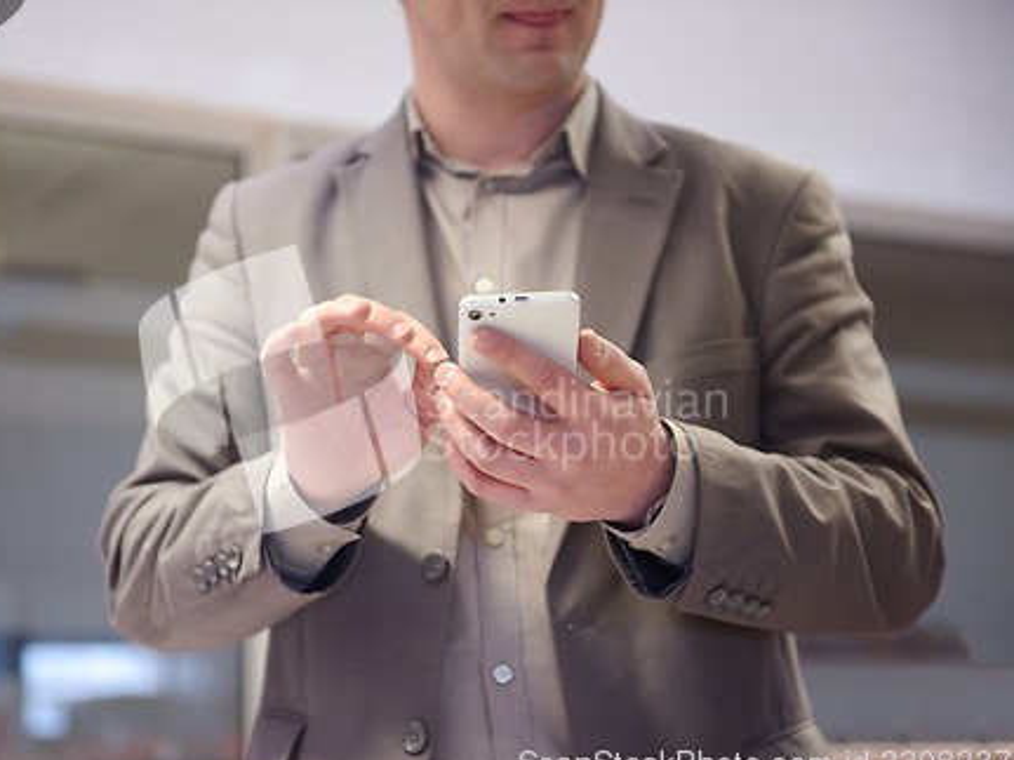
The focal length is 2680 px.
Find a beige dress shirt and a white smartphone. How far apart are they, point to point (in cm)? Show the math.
Beige dress shirt: at (495, 537), depth ≈ 185.7 cm
White smartphone: at (528, 328), depth ≈ 170.3 cm
Difference across the image ≈ 14.3 cm
Depth difference = 185.7 − 170.3 = 15.4 cm
Total distance = √(difference across the image² + depth difference²) = √(14.3² + 15.4²) = 21.0 cm
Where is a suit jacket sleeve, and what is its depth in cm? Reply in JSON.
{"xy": [203, 492], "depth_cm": 189.3}
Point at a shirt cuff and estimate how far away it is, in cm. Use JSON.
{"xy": [671, 511], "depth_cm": 178.6}
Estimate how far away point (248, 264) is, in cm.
198.1
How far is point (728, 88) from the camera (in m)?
2.15
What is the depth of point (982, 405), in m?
2.15
